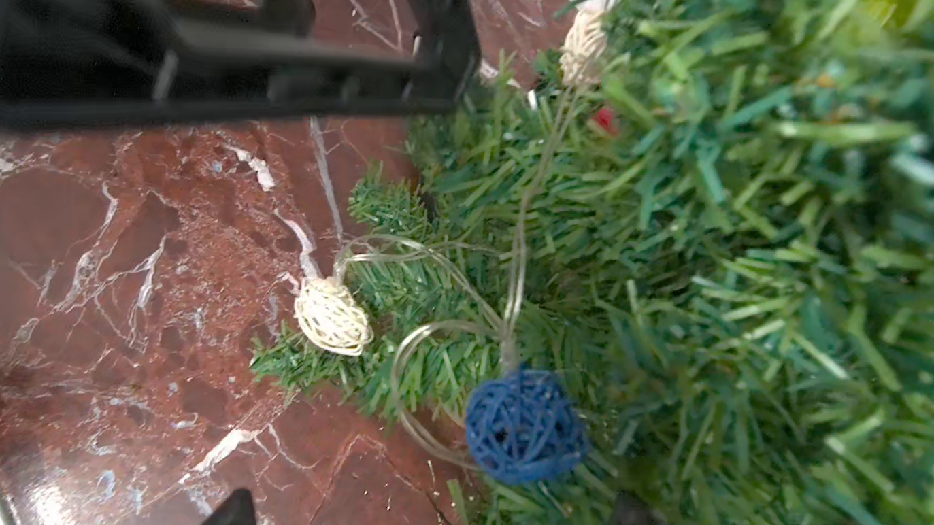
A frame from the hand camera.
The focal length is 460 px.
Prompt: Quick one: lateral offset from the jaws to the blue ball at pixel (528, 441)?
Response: Close to 2.4 cm right.

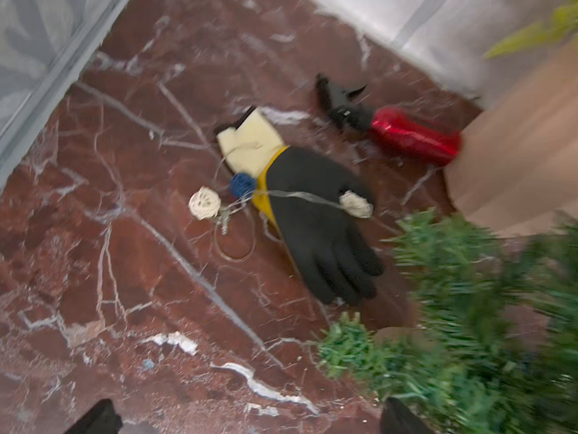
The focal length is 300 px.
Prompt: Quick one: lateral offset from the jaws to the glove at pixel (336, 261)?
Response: Close to 10.0 cm right.

